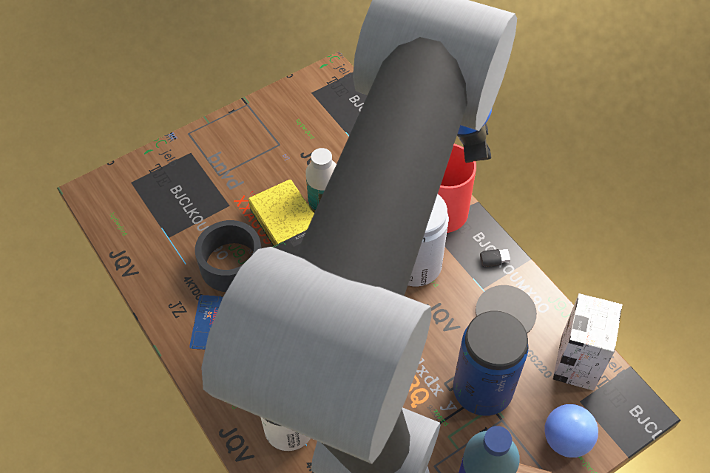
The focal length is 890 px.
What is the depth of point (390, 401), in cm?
53.5
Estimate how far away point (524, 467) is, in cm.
109.6
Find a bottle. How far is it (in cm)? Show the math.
Location: (490, 453)
Opposite edges: (465, 449), (517, 449)
Span in pixels = 517 - 465 = 52 px
True span ~ 5.8 cm
Distance from the camera = focal length * true span / span in pixels = 890 * 5.8 / 52 = 99.3 cm
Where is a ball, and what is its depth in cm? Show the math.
Location: (571, 431)
Opposite edges: (544, 430), (597, 430)
Span in pixels = 597 - 544 = 53 px
True span ~ 6.5 cm
Distance from the camera = focal length * true span / span in pixels = 890 * 6.5 / 53 = 109.2 cm
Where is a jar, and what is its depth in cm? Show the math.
Location: (490, 362)
Opposite edges: (458, 355), (521, 371)
Span in pixels = sqrt((521 - 458)**2 + (371 - 355)**2) = 65 px
True span ~ 7.8 cm
Distance from the camera = focal length * true span / span in pixels = 890 * 7.8 / 65 = 106.8 cm
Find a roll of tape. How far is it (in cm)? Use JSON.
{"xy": [217, 239], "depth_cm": 131.6}
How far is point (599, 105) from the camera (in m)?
2.696
